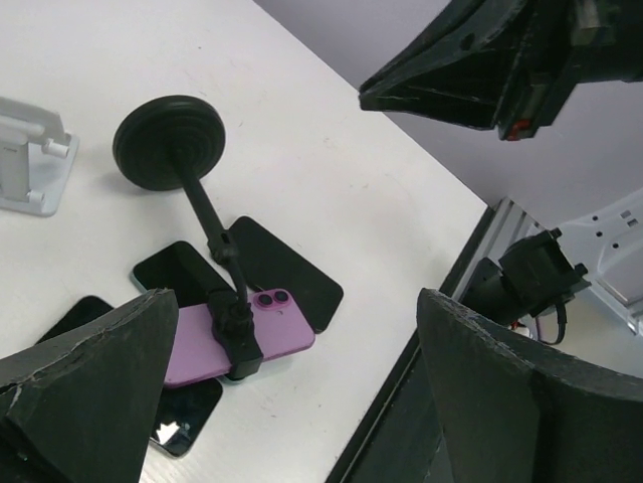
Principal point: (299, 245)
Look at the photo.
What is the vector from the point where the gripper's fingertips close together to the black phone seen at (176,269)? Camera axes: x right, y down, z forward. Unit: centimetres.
(-11.8, 0.3, 27.4)
